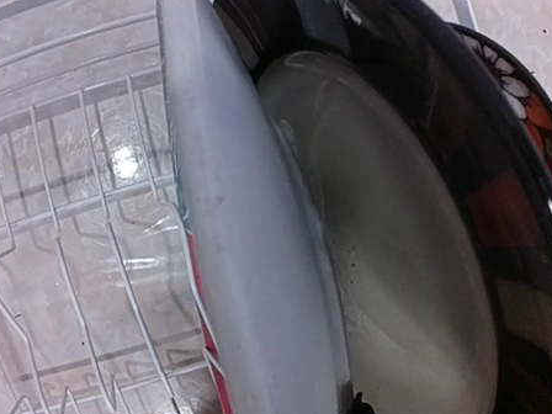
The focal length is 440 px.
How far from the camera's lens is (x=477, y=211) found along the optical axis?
69mm

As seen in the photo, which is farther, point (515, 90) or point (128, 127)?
point (128, 127)

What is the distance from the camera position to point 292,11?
0.106m

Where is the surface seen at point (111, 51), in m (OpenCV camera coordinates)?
(-0.105, -0.097, 0.251)

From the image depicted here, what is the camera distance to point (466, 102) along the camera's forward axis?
0.190 feet

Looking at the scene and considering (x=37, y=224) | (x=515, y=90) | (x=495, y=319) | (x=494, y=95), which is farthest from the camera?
(x=37, y=224)

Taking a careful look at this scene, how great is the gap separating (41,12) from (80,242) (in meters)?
0.152

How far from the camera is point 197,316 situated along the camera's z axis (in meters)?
0.265

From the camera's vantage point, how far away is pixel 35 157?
24.4cm

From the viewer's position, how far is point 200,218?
67 millimetres

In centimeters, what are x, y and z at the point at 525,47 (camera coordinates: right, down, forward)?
(20.7, -13.6, 30.7)

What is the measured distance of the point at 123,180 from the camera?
25.5cm

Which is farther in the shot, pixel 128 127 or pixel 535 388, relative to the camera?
pixel 128 127

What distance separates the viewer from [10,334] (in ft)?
0.798

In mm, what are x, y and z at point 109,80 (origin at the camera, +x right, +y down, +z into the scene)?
(-105, -77, 251)

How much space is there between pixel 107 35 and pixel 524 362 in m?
0.275

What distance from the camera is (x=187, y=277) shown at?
26.4cm

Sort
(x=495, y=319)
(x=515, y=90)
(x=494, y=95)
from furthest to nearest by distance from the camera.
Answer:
1. (x=515, y=90)
2. (x=495, y=319)
3. (x=494, y=95)

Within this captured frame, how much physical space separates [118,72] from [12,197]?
10.3 centimetres

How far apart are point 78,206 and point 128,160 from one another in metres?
0.042

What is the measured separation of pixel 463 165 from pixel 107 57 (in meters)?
0.245

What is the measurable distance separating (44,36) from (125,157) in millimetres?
100

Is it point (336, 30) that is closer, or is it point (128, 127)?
point (336, 30)
